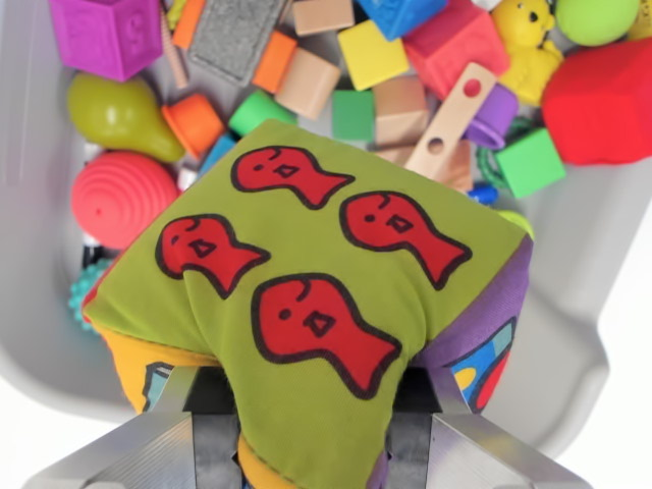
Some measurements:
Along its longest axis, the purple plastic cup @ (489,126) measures 5.0 cm.
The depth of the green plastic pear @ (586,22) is 39.8 cm.
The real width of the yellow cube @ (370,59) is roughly 4.6 cm.
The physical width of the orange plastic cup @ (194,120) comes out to 3.6 cm.
